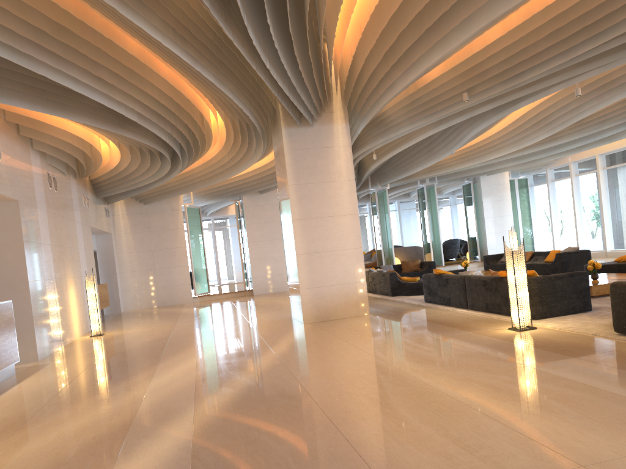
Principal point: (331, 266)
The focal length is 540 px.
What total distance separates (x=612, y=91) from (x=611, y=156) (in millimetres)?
8691

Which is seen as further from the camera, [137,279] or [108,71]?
[137,279]

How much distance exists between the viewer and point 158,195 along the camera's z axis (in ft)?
57.6

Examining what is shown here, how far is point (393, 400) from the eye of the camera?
436 cm

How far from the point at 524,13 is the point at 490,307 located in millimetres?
4137

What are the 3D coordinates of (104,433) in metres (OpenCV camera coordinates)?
(-1.81, 1.34, 4.31)

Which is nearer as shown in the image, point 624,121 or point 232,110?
point 232,110

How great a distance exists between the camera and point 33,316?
8.73 meters

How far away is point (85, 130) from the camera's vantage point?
34.8ft

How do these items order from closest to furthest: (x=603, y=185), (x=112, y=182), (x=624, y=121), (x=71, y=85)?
(x=71, y=85), (x=624, y=121), (x=112, y=182), (x=603, y=185)

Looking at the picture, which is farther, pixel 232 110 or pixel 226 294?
pixel 226 294

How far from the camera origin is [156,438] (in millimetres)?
4048

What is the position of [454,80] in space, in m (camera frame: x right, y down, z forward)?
(2.04, -3.07, 9.00)

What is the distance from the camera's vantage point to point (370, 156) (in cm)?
1521

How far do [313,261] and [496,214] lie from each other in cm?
1348

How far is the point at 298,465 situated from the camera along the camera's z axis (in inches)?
127

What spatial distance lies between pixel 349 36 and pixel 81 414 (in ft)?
19.5

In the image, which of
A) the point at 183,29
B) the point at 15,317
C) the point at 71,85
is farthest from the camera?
the point at 15,317

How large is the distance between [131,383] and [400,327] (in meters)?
3.84

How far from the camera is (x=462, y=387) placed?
14.8 ft

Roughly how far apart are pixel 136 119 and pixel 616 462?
7.61 metres

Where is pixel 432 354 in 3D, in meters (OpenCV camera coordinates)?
(1.10, 0.97, 5.93)

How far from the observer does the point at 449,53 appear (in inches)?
282
